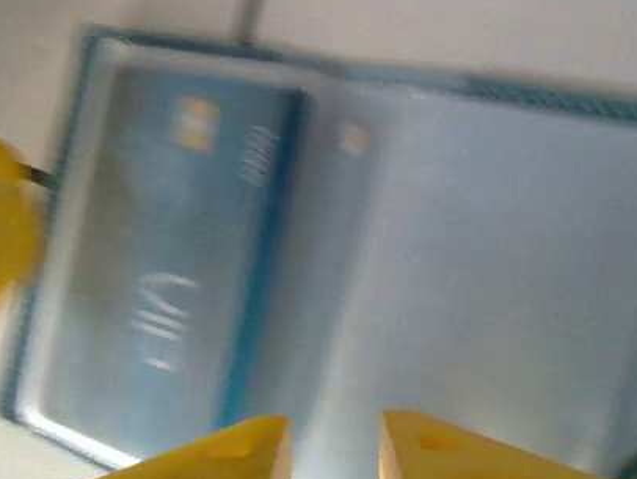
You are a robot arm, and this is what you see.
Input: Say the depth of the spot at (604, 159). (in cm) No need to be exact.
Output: approximately 11 cm
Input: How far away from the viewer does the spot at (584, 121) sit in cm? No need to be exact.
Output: approximately 12 cm
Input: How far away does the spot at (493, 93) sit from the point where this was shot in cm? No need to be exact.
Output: approximately 12 cm
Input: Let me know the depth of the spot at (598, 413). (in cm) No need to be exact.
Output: approximately 11 cm
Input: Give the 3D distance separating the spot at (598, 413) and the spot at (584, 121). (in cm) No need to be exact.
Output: approximately 5 cm
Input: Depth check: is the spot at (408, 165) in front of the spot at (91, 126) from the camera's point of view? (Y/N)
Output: Y
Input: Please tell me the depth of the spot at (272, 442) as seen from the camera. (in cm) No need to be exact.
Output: approximately 8 cm
